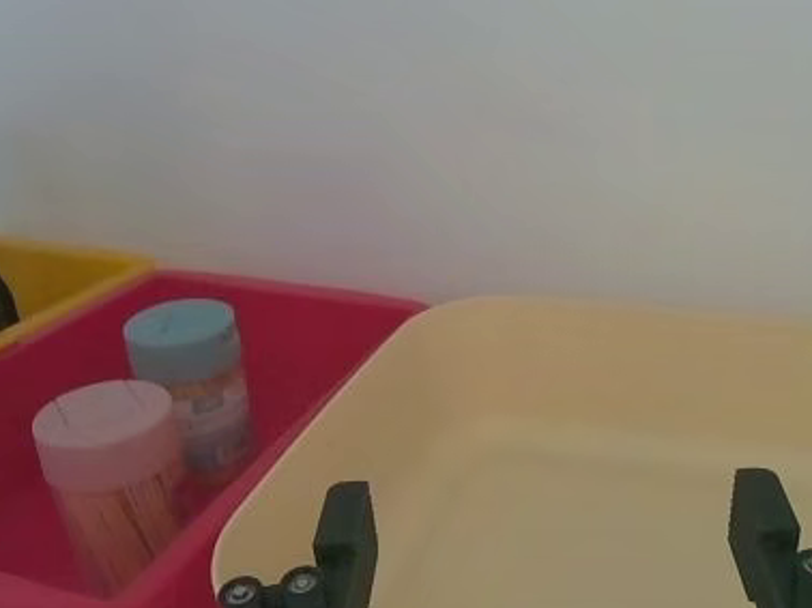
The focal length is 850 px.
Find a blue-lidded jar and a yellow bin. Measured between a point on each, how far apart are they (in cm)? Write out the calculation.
Blue-lidded jar: at (183, 344), depth ≈ 36.9 cm
Yellow bin: at (54, 280), depth ≈ 51.1 cm
Gap across the image ≈ 14.1 cm
Depth gap = 51.1 - 36.9 = 14.2 cm
Straight-line distance = sqrt(gap across the image^2 + depth gap^2) = sqrt(14.1^2 + 14.2^2) = 20.0 cm
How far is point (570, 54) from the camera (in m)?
0.407
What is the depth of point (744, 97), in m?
0.394
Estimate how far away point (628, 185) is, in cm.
42.7
